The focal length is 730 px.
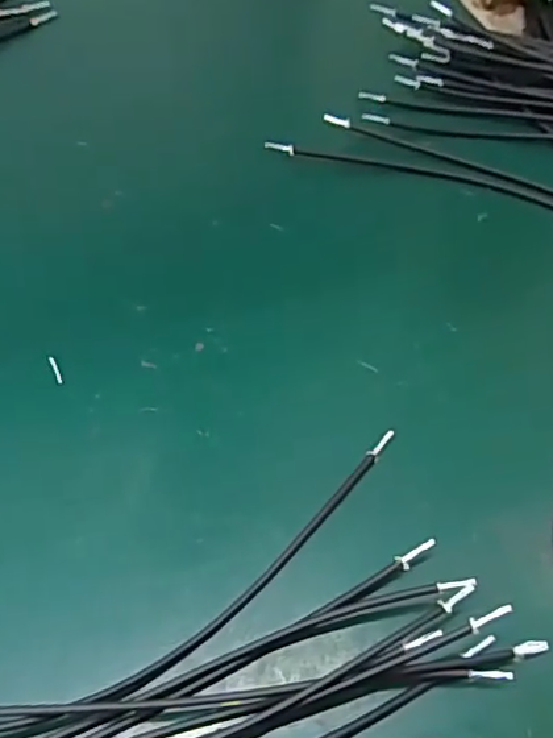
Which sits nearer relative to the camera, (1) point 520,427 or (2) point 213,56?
(1) point 520,427

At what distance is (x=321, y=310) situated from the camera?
39.4cm

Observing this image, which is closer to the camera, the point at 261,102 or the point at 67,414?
the point at 67,414

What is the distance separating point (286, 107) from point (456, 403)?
22.3 centimetres

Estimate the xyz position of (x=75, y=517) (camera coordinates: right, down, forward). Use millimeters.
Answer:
(-90, 68, 321)

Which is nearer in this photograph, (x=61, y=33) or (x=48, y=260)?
(x=48, y=260)

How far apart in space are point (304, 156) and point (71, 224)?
0.469 ft

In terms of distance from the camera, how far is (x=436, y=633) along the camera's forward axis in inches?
11.09

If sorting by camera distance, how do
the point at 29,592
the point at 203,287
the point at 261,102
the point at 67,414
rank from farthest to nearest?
the point at 261,102
the point at 203,287
the point at 67,414
the point at 29,592

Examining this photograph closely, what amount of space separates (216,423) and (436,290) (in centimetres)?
14.6

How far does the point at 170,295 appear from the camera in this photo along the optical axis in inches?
15.52

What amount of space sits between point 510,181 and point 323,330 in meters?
0.169

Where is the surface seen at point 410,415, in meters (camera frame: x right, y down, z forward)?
(0.065, 0.025, 0.358)

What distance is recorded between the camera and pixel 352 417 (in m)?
0.355

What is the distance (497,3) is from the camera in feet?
1.861

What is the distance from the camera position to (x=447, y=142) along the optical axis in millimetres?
481

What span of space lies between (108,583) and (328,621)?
0.315ft

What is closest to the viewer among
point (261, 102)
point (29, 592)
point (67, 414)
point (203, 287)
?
point (29, 592)

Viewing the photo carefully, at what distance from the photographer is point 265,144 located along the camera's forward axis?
0.456 metres

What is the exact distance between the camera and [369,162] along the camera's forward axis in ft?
1.513

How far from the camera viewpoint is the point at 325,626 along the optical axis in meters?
0.294

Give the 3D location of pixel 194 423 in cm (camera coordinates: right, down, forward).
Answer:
(-4.0, 2.8, 35.1)

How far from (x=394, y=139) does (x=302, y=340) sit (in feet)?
0.554
